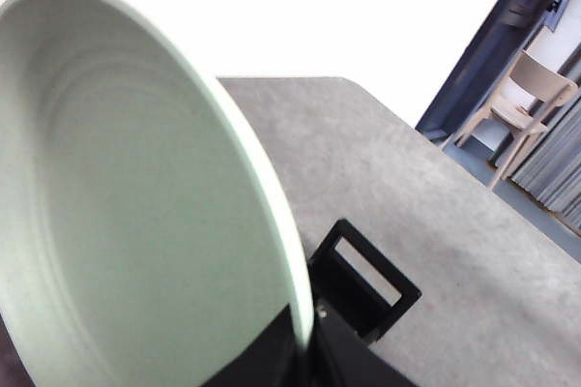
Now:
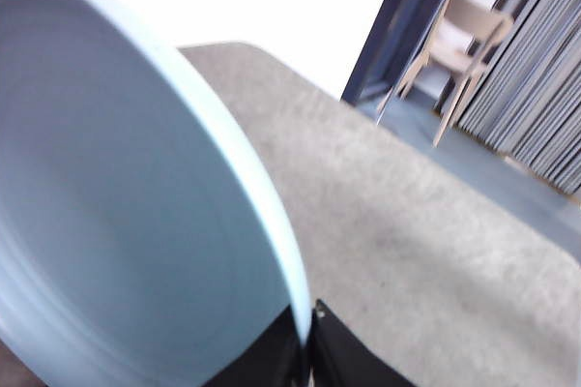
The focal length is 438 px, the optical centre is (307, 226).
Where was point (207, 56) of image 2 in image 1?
[317, 86]
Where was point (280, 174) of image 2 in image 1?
[376, 186]
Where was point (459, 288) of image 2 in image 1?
[520, 301]
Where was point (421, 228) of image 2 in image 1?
[489, 249]
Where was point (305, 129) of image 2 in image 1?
[394, 154]
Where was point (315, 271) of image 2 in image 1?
[405, 263]
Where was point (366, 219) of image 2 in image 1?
[444, 232]
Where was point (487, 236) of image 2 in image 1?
[546, 266]
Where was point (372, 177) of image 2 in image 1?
[449, 201]
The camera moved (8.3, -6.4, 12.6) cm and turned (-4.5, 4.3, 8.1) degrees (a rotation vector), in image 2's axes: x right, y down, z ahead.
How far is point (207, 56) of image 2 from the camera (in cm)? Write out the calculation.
Match in image 1: (317, 86)
Lens distortion: small
Corrected for the turn = (317, 86) rotated by (4.5, -4.3, -8.1) degrees = (261, 49)
Shift in x = 261 - 207 = 54 px
Pixels from centre = 261 - 307 = -46 px
Depth = (focal length * move right - pixels from centre * move ahead) / shift = (438 * 8.3 - (-46) * 12.6) / 54 = (3635.4 - (-579.6)) / 54 = 4215 / 54 = 78.1 cm
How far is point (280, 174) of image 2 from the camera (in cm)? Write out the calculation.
Match in image 1: (376, 186)
Lens distortion: small
Corrected for the turn = (376, 186) rotated by (4.5, -4.3, -8.1) degrees = (335, 145)
Shift in x = 335 - 280 = 55 px
Pixels from centre = 335 - 307 = 28 px
Depth = (focal length * move right - pixels from centre * move ahead) / shift = (438 * 8.3 - 28 * 12.6) / 55 = (3635.4 - 352.8) / 55 = 3282.6 / 55 = 59.7 cm
